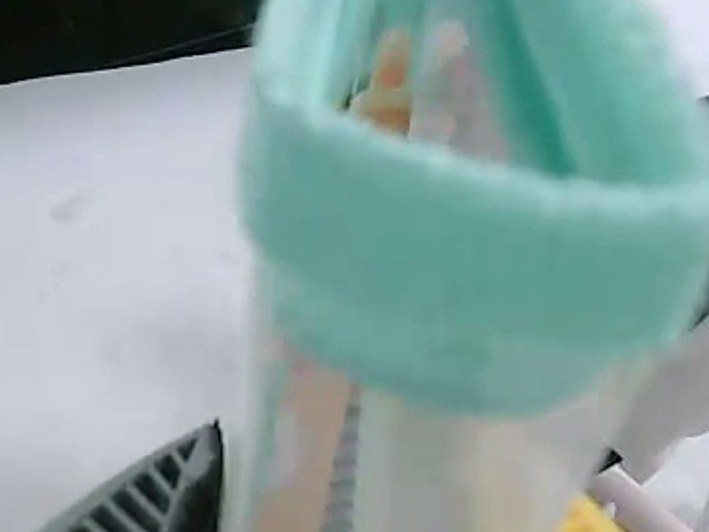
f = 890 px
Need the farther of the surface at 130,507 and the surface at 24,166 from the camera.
The surface at 24,166 is farther.
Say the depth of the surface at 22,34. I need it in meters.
0.641 m, roughly.
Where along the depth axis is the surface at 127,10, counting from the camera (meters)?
It's about 0.660 m away.
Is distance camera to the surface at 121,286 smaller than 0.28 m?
no
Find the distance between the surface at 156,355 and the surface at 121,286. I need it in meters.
I'd say 0.044 m.
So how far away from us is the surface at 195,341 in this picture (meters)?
I'd say 0.344 m.
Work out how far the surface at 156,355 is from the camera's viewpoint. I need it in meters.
I'd say 0.338 m.
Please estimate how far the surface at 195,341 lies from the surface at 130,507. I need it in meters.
It comes to 0.239 m.
